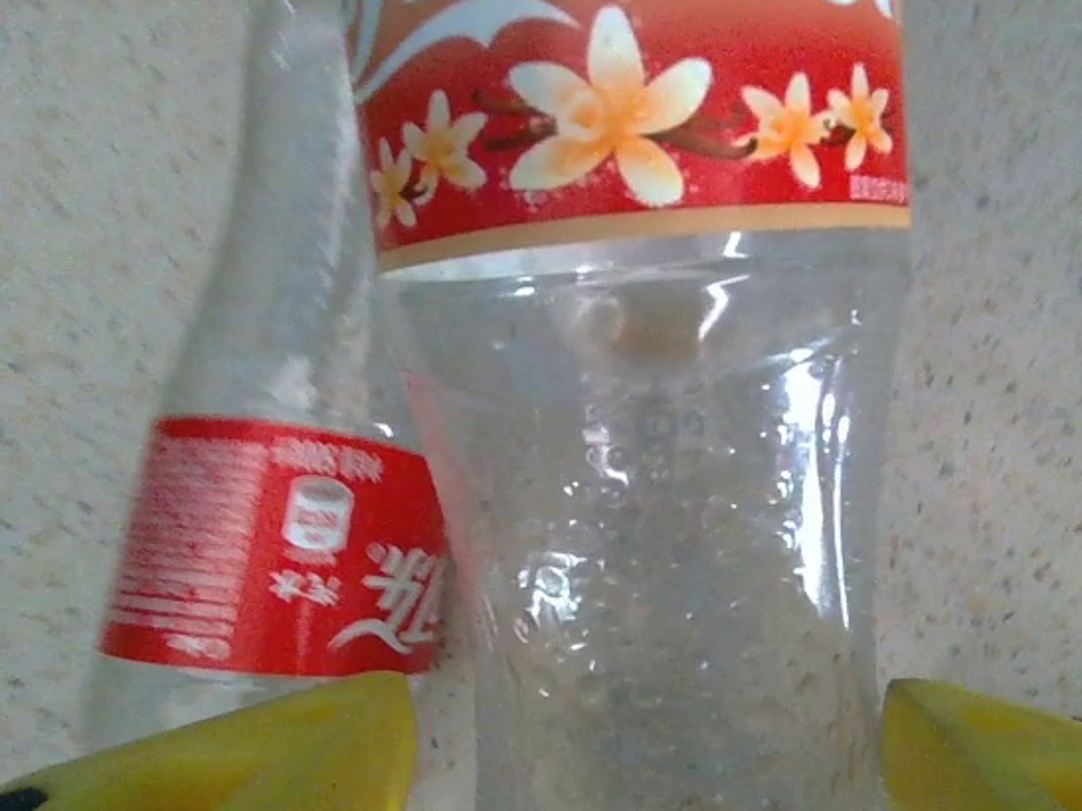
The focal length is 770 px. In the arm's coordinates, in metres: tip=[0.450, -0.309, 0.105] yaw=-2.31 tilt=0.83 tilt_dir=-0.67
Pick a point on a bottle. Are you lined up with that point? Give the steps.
Bottle: pixel (283, 560)
Spot straight below the gripper: (674, 718)
Error right in the image ≈ -0.069 m
Error up in the image ≈ 0.027 m
Image right, in the arm's axes = (cos(yaw), sin(yaw)) = (cos(-2.31), sin(-2.31)) = (-0.674, -0.739)
Image up, in the arm's axes = (-sin(yaw), cos(yaw)) = (0.739, -0.674)
Move = error right * image right + error up * image up = -0.069 * (-0.674, -0.739) + 0.027 * (0.739, -0.674) = (0.066, 0.033) m
New position = tip + move = (0.450, -0.309) + (0.066, 0.033) = (0.516, -0.276) m
Length of the move = sqrt(0.066^2 + 0.033^2) = 0.074 m
Lined up (within 0.02 m)? 0.074 >= 0.02, so no
